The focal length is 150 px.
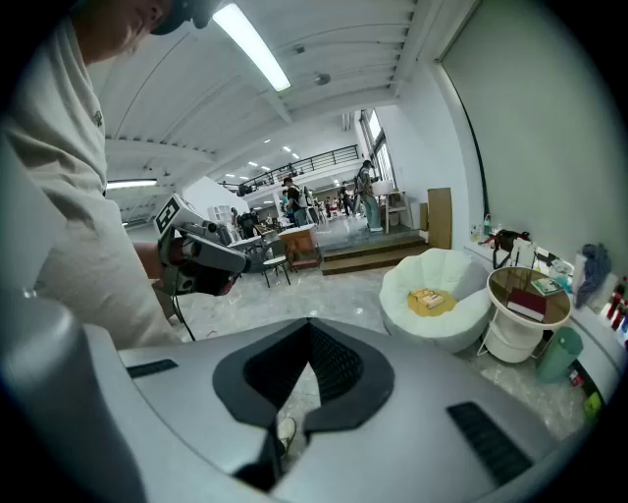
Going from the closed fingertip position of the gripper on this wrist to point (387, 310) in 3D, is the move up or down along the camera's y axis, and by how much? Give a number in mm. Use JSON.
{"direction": "down", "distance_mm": 417}

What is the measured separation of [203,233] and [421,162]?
10.137ft

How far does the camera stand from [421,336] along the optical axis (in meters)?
0.752

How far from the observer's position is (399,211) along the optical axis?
3.162 metres

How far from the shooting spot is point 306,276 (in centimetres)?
252.3

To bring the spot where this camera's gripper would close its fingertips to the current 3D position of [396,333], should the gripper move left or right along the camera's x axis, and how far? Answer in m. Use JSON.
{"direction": "right", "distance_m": 0.612}

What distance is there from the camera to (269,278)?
2809mm

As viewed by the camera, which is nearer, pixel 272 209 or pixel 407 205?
pixel 407 205

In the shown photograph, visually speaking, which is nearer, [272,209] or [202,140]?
[202,140]

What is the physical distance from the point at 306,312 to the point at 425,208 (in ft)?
8.541

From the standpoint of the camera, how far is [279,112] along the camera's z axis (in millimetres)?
1900

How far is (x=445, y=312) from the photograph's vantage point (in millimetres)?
791

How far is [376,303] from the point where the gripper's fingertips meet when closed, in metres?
1.610

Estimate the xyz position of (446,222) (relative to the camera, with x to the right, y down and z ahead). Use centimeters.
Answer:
(187.1, -37.6, 166.4)

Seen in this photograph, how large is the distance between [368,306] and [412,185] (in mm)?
2660

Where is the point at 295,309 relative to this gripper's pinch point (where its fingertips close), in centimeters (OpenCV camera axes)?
(-21.2, 68.2, 161.1)

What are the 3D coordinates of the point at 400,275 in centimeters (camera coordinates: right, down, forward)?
(79.2, 24.0, 123.3)

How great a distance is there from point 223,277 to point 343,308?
154.3 centimetres

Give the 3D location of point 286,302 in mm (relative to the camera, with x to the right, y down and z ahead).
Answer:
(-376, 712, 1918)

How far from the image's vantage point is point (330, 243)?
10.819 ft

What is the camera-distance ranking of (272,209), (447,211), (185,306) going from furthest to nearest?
(272,209) > (185,306) > (447,211)

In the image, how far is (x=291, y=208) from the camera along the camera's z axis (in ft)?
10.843

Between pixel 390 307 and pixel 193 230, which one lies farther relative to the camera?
pixel 390 307

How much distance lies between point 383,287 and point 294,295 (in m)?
1.254

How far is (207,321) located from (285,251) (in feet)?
5.468

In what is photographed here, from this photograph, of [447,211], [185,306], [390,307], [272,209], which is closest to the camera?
[390,307]

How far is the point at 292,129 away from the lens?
7.882 feet
